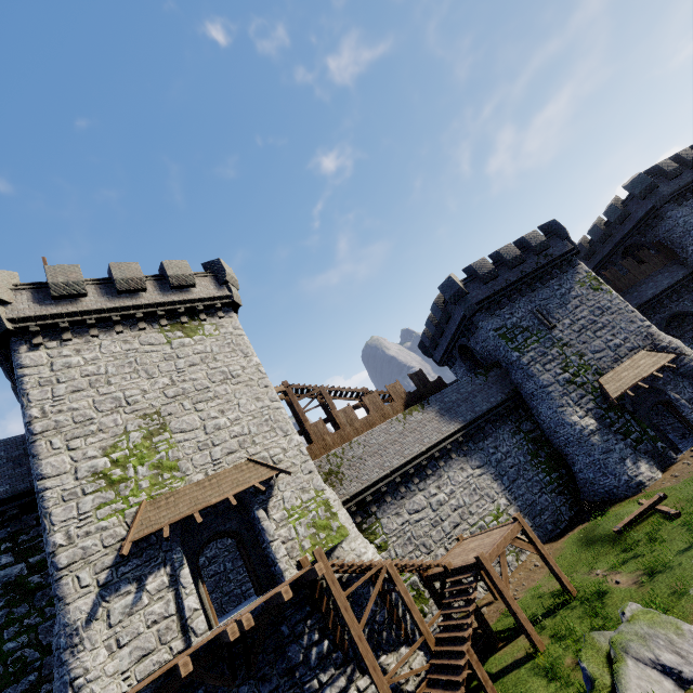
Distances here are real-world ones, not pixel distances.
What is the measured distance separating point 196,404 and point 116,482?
4274mm

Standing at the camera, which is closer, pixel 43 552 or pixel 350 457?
pixel 43 552

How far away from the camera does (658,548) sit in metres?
13.6

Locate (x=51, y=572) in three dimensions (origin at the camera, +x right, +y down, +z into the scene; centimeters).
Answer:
(-945, 723, 1109)

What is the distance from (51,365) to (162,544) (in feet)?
29.2

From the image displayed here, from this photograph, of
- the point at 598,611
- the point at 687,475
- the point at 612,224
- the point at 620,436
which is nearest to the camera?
the point at 598,611

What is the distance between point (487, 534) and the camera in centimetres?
1559

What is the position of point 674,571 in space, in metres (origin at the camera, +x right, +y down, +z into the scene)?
(11.09, 7.60, 11.73)

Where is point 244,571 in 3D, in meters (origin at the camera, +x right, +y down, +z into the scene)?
(-5.80, 12.74, 19.64)

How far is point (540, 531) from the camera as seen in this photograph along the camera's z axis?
19812 mm

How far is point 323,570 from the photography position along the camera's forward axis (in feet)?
39.4

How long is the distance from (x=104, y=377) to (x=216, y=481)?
22.4 feet

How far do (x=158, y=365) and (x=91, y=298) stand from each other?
4.68 m

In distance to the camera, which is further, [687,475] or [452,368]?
[452,368]

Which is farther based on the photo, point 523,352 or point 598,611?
point 523,352

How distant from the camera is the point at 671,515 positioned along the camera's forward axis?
48.8 ft

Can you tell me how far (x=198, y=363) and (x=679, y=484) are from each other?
24.8 meters

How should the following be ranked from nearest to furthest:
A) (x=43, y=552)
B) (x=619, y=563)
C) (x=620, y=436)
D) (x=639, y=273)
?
(x=43, y=552)
(x=619, y=563)
(x=620, y=436)
(x=639, y=273)

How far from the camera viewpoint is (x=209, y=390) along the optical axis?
16.9 m

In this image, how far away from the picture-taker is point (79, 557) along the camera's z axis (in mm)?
11398

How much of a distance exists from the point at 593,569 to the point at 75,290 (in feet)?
86.6

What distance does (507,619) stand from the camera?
14.4 meters

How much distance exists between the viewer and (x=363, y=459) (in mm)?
19594
